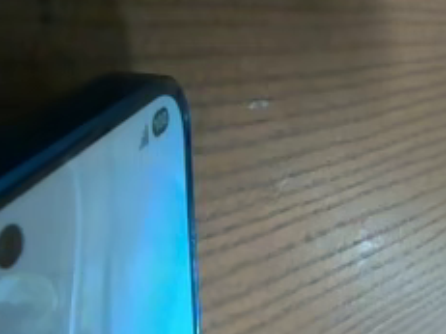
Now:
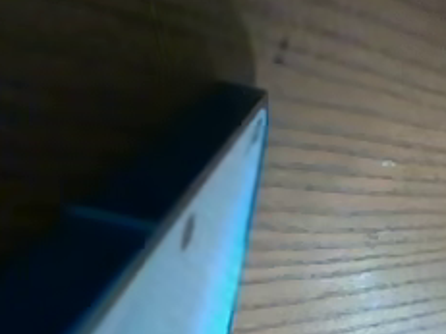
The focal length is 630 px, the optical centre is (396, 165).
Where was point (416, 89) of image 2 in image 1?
[258, 11]
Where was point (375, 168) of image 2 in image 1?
[242, 114]
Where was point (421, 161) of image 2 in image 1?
[301, 91]
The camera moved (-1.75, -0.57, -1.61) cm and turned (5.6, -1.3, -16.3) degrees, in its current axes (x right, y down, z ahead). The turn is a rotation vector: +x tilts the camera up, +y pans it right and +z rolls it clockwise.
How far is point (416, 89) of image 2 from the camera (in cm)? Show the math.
Match in image 1: (258, 11)
Lens distortion: small
Without the rotation = (258, 11) rotated by (-5.6, 1.3, 16.3) degrees = (314, 45)
Parallax in x = 314 − 416 = -102 px
Pixels from centre = 314 − 396 = -82 px
Depth = (focal length × move right − pixels from centre × move ahead) ÷ parallax = (630 × (-1.75) − (-82) × (-1.61)) ÷ (-102) = (-1102.5 − 132.02) ÷ (-102) = -1234.52 ÷ (-102) = 12.1 cm
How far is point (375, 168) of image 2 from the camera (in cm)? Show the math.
Match in image 1: (242, 114)
Lens distortion: small
Without the rotation = (242, 114) rotated by (-5.6, 1.3, 16.3) degrees = (269, 136)
Parallax in x = 269 − 375 = -106 px
Pixels from centre = 269 − 396 = -127 px
Depth = (focal length × move right − pixels from centre × move ahead) ÷ parallax = (630 × (-1.75) − (-127) × (-1.61)) ÷ (-106) = (-1102.5 − 204.47) ÷ (-106) = -1306.97 ÷ (-106) = 12.3 cm
